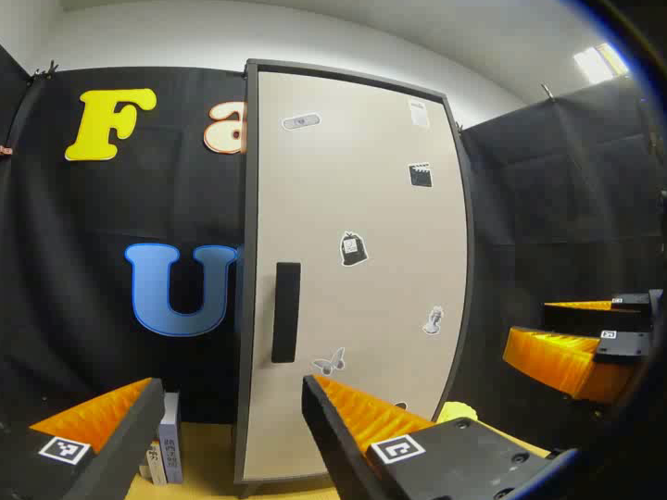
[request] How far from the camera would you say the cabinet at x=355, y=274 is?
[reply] The depth of the cabinet at x=355, y=274 is 0.420 metres.
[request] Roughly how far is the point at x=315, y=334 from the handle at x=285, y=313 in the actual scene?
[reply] The 3D distance between the point at x=315, y=334 and the handle at x=285, y=313 comes to 0.071 metres.
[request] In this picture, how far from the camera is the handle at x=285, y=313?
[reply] Relative to the camera, the handle at x=285, y=313 sits at a depth of 0.359 metres.
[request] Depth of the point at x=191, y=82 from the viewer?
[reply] The distance between the camera and the point at x=191, y=82 comes out to 0.784 metres.
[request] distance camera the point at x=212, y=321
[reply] Measured from the camera, the point at x=212, y=321 is 0.757 metres away.
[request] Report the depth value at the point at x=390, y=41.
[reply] The point at x=390, y=41 lies at roughly 1.334 metres from the camera.
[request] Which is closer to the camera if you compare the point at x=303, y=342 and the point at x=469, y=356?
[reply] Between the point at x=303, y=342 and the point at x=469, y=356, the one more in the foreground is the point at x=303, y=342.
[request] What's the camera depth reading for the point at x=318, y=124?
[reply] From where the picture was taken, the point at x=318, y=124 is about 0.408 metres away.
